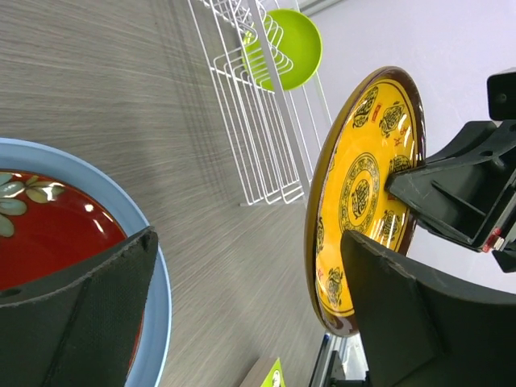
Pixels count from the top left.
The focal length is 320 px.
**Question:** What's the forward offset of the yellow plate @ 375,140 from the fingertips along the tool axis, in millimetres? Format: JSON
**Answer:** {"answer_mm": 65}

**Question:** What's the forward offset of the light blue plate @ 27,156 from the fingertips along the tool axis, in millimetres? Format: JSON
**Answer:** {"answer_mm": 55}

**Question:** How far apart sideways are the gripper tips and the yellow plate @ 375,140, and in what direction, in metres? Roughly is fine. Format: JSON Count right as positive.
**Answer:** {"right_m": 0.07}

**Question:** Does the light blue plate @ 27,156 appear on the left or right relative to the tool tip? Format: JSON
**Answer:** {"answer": "left"}

